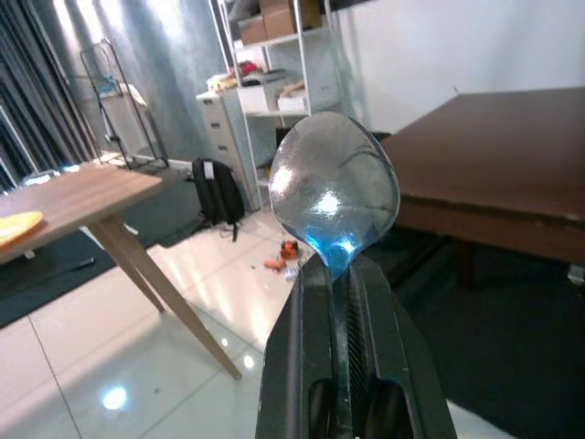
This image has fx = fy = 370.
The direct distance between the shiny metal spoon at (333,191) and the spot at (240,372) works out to 1.129 m.
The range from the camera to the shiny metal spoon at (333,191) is 0.115 m.
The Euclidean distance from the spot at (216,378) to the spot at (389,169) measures 1.157 m.
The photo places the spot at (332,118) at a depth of 0.134 m.
